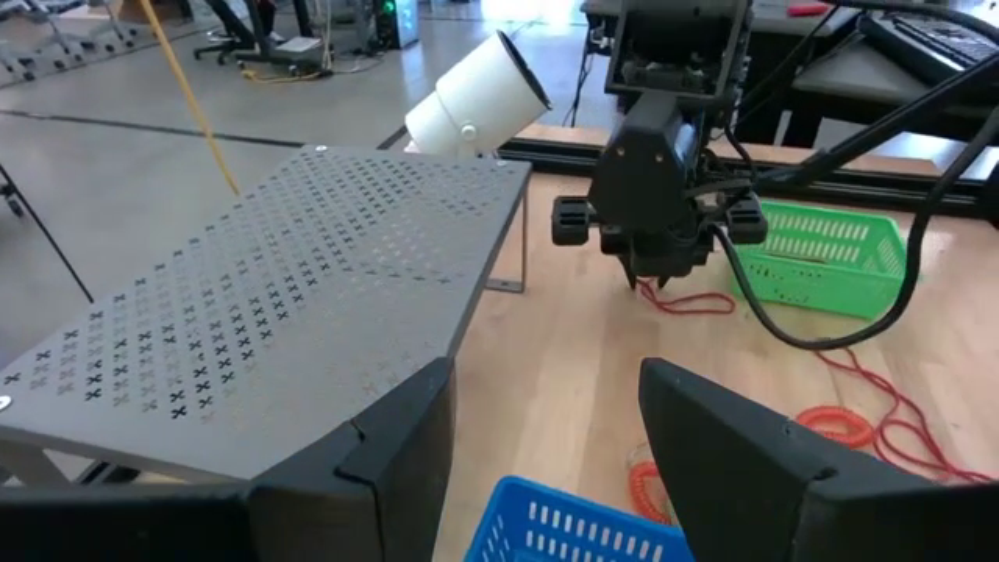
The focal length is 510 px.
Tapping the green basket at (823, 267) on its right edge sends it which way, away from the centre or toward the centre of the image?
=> toward the centre
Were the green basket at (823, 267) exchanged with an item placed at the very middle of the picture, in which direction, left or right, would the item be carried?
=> right
